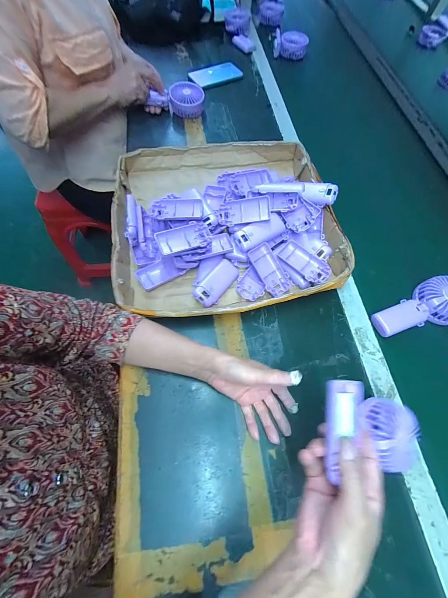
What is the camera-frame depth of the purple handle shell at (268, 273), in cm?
43.7
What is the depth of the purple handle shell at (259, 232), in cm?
44.3
